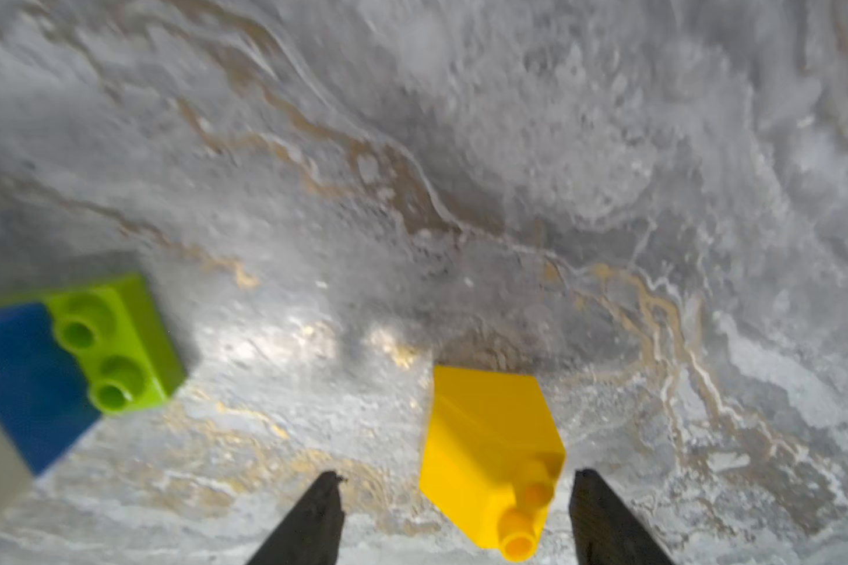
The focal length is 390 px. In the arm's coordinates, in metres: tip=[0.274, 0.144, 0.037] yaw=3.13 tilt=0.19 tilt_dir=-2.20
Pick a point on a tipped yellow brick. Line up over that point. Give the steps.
Tipped yellow brick: at (488, 445)
Going straight down, the gripper lands at: (464, 495)
Gap right in the image ≈ 0.006 m
Gap up in the image ≈ 0.013 m
Image right, in the arm's axes = (cos(yaw), sin(yaw)) = (cos(3.13), sin(3.13)) = (-1.000, 0.012)
Image up, in the arm's axes = (-sin(yaw), cos(yaw)) = (-0.012, -1.000)
Move = gap right × image right + gap up × image up = 0.006 × (-1.000, 0.012) + 0.013 × (-0.012, -1.000) = (-0.006, -0.013) m
Target = tip + move = (0.274, 0.144) + (-0.006, -0.013) = (0.268, 0.131) m
Length of the move = √((-0.006)² + (-0.013)²) = 0.014 m
Lined up already (within 0.02 m)? 0.014 < 0.02, so yes
